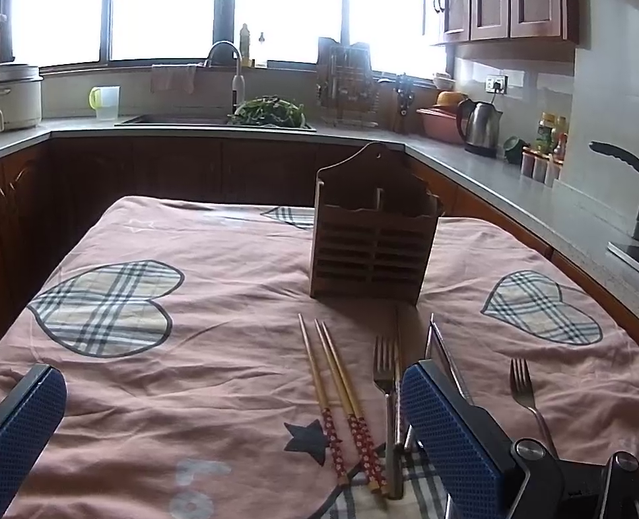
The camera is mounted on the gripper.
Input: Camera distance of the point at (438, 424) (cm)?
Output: 8.9 centimetres.
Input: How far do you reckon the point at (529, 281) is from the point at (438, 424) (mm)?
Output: 593 millimetres.
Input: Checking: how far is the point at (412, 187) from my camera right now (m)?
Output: 0.511 metres.
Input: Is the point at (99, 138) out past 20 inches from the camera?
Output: Yes.
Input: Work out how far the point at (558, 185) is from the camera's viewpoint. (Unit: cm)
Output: 106.7 centimetres.
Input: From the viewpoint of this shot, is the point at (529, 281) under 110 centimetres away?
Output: Yes.
